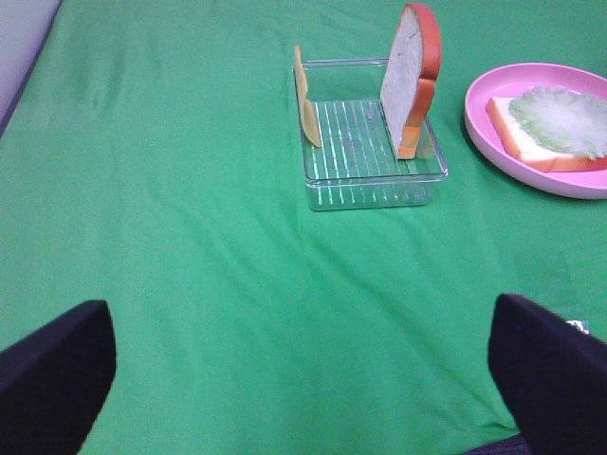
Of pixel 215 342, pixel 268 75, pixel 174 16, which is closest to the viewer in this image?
pixel 215 342

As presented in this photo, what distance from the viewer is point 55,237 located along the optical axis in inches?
17.16

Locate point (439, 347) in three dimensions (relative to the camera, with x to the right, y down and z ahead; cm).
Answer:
(10.9, 11.2, 37.3)

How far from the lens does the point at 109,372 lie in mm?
117

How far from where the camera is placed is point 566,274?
41.8cm

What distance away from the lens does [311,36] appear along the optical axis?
663mm

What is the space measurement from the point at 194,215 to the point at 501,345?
373mm

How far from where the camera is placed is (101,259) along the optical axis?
16.60 inches

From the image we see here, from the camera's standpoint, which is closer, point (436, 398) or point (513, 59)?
point (436, 398)

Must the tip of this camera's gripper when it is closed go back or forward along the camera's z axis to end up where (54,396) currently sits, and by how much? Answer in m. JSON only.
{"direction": "back", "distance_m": 0.027}

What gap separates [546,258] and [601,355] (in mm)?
381

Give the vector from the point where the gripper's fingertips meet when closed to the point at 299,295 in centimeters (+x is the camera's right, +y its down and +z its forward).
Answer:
(-0.2, 4.4, 28.0)

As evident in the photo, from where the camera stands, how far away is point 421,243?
0.438m

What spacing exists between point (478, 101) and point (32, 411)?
0.554m

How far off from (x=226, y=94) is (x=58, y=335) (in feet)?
1.674

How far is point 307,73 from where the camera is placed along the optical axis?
0.583 meters

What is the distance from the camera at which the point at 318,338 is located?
37.6 centimetres

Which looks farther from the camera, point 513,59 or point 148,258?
point 513,59

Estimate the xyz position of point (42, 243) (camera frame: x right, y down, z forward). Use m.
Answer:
(-0.237, 0.033, 0.432)

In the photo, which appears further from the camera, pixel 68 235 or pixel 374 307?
pixel 68 235

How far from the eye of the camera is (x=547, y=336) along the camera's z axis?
97 mm

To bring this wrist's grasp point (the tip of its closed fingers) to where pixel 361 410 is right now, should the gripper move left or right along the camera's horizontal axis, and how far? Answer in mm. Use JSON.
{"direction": "right", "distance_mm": 44}

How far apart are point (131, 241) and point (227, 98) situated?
224 mm

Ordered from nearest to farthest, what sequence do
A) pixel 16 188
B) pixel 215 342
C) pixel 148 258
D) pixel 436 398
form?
pixel 436 398 → pixel 215 342 → pixel 148 258 → pixel 16 188

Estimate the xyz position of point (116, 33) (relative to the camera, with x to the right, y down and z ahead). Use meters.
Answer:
(-0.259, -0.241, 0.659)

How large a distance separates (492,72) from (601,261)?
25.3 centimetres

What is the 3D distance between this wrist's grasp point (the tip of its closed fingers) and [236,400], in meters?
0.255
